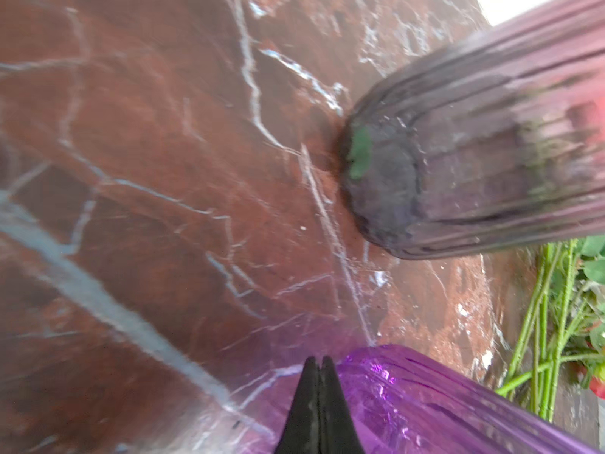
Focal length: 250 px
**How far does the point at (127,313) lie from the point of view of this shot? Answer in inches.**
Close to 3.7 inches.

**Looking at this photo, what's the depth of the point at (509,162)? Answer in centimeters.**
Estimated at 8.8 centimeters.

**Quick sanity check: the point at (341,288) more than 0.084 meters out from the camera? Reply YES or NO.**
YES

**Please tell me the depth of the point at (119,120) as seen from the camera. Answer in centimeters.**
9.7 centimeters from the camera.

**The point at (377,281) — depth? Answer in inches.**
Roughly 6.4 inches from the viewpoint.

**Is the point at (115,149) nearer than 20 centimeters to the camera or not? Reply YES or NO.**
YES

